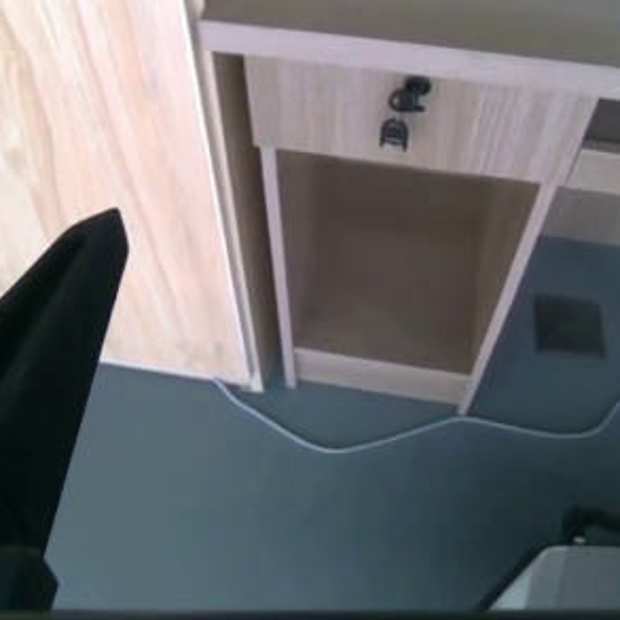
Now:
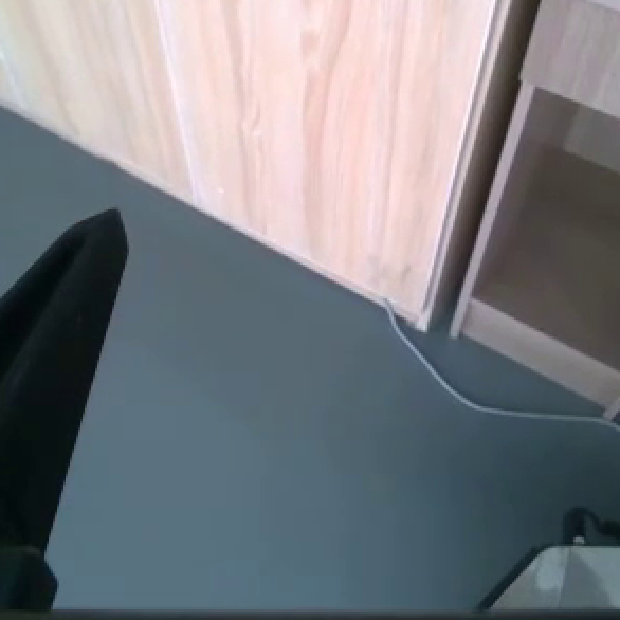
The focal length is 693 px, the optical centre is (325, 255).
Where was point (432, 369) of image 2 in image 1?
[281, 428]
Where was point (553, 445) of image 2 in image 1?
[418, 462]
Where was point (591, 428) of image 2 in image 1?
[449, 429]
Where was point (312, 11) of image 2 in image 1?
[3, 128]
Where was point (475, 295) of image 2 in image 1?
[296, 345]
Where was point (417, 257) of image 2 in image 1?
[223, 332]
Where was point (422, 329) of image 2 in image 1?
[258, 390]
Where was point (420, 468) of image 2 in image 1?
[297, 540]
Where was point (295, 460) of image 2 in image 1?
[165, 584]
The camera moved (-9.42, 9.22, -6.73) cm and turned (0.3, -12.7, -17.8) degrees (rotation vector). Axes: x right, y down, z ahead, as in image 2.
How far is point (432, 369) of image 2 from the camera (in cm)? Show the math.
Match in image 1: (281, 428)
Lens distortion: small
Without the rotation = (281, 428) rotated by (-0.3, 12.7, 17.8) degrees = (381, 434)
Disparity in y = 434 − 369 = 65 px
Pixels from centre = 434 − 255 = 179 px
Depth = (focal length × move down − pixels from centre × move ahead) ÷ disparity = (693 × 9.22 − 179 × (-6.73)) ÷ 65 = (6389.46 − (-1204.67)) ÷ 65 = 7594.13 ÷ 65 = 116.8 cm
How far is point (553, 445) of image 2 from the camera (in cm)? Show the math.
Match in image 1: (418, 462)
Lens distortion: small
Without the rotation = (418, 462) rotated by (-0.3, 12.7, 17.8) degrees = (506, 519)
Disparity in y = 519 − 445 = 74 px
Pixels from centre = 519 − 255 = 264 px
Depth = (focal length × move down − pixels from centre × move ahead) ÷ disparity = (693 × 9.22 − 264 × (-6.73)) ÷ 74 = (6389.46 − (-1776.72)) ÷ 74 = 8166.18 ÷ 74 = 110.4 cm
